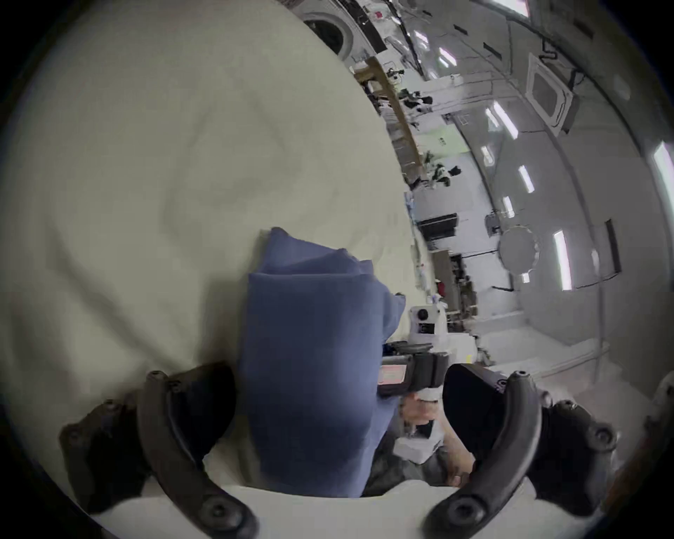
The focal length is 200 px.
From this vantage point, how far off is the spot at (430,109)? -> 2.87 m.
